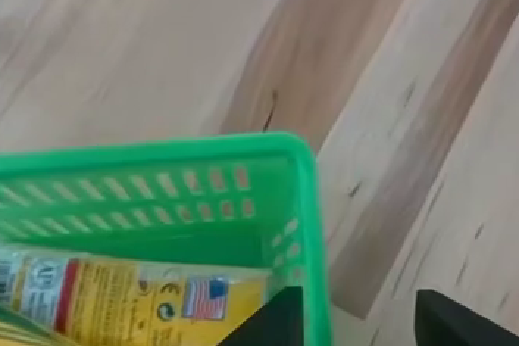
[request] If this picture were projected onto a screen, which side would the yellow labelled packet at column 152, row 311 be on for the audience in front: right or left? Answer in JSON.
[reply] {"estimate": "left"}
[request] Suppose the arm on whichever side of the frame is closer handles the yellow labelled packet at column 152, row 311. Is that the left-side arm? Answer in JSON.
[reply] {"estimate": "yes"}
